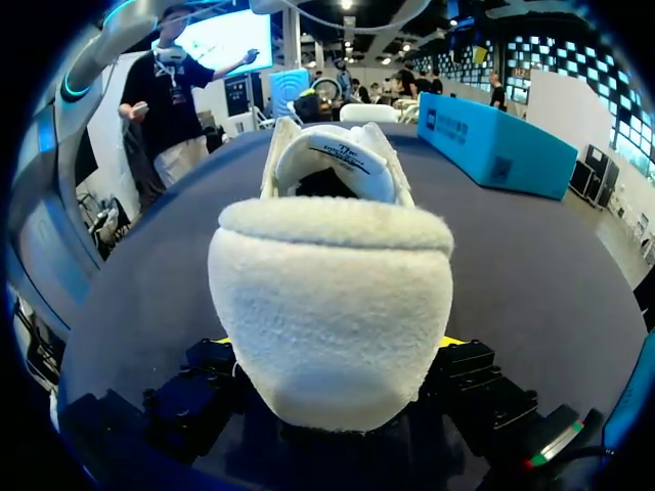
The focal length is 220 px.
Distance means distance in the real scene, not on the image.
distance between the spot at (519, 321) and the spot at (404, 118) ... 2525 millimetres
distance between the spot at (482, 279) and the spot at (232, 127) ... 5015 millimetres
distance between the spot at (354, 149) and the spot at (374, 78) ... 6031 millimetres
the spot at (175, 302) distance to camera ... 153 millimetres
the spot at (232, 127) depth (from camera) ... 3624 millimetres
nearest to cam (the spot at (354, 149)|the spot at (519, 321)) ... the spot at (354, 149)
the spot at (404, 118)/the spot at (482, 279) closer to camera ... the spot at (482, 279)
